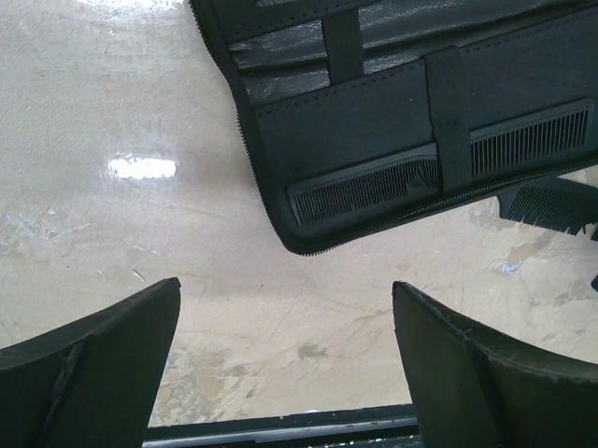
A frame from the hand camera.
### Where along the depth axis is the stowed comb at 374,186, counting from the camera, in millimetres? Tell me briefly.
The stowed comb at 374,186 sits 211 millimetres from the camera.

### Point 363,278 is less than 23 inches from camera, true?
Yes

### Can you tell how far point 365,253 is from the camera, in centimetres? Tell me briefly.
Point 365,253 is at a depth of 24.3 centimetres.

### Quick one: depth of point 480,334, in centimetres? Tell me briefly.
Seen from the camera, point 480,334 lies at a depth of 9.0 centimetres.

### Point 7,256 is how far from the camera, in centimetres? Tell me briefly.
The estimated depth of point 7,256 from the camera is 20.7 centimetres.

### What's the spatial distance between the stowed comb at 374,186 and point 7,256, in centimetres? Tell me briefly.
The distance of the stowed comb at 374,186 from point 7,256 is about 21.5 centimetres.

